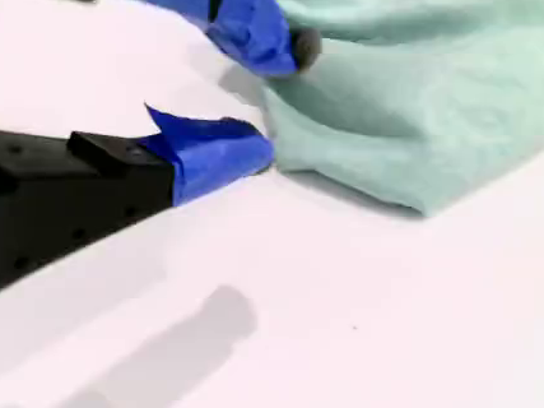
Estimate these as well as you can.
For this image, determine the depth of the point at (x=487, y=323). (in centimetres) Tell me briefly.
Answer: In this image, the depth of the point at (x=487, y=323) is roughly 13.4 centimetres.
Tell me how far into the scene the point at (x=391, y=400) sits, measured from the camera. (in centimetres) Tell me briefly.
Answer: The depth of the point at (x=391, y=400) is 12.4 centimetres.
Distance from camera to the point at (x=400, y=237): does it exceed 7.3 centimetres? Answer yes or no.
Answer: yes
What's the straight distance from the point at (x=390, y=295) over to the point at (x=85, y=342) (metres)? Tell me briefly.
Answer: A string stretched from the point at (x=390, y=295) to the point at (x=85, y=342) would measure 0.076 metres.
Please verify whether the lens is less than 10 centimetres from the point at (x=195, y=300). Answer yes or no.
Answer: no
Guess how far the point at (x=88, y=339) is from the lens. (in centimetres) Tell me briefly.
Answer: The point at (x=88, y=339) sits 14.3 centimetres from the camera.
